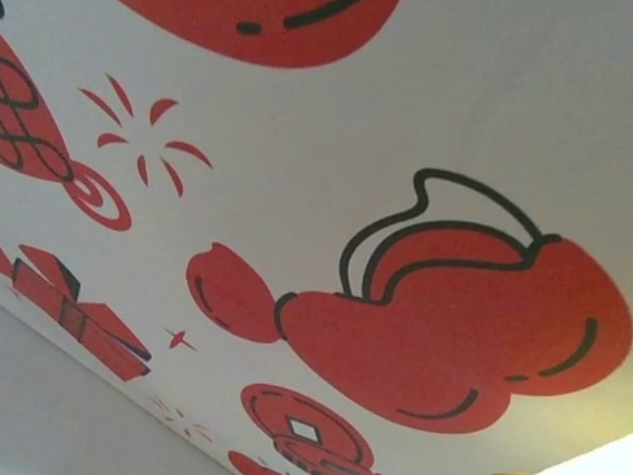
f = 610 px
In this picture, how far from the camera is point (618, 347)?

That's 7.8 cm.

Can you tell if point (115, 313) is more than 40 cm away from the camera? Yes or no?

no

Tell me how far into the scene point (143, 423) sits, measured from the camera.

About 20.2 cm.

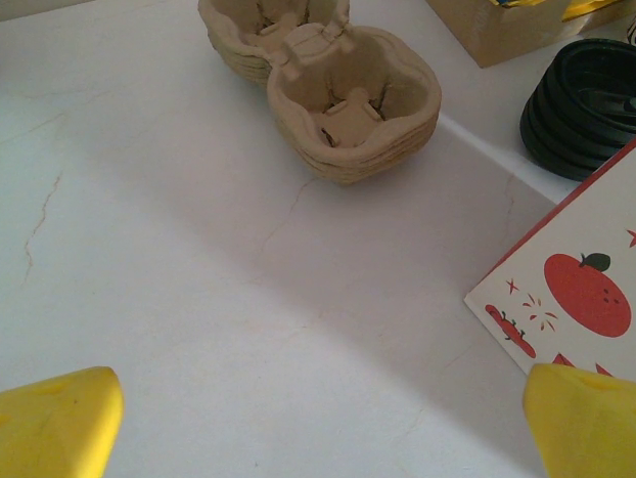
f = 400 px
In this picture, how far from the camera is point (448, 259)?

That's 28.8 cm.

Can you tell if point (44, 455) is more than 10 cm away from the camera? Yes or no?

no

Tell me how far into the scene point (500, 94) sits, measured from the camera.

About 34.6 cm.

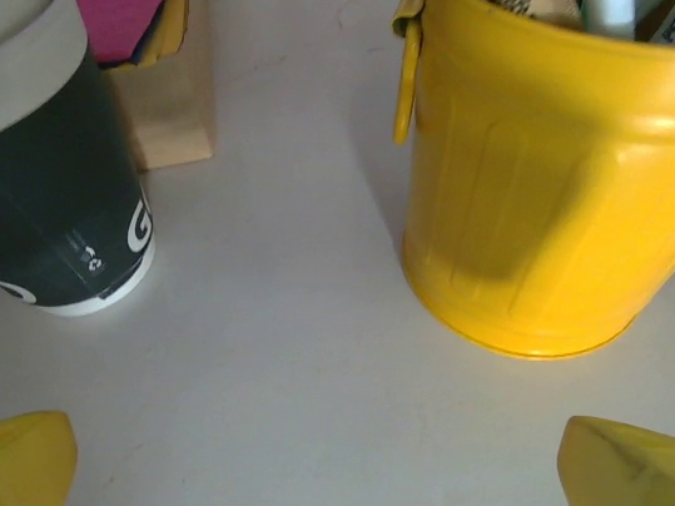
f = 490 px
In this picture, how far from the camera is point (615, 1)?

That's 9.2 cm.

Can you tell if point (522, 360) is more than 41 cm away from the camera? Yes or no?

no

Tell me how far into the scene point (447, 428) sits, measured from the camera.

About 16.0 cm.

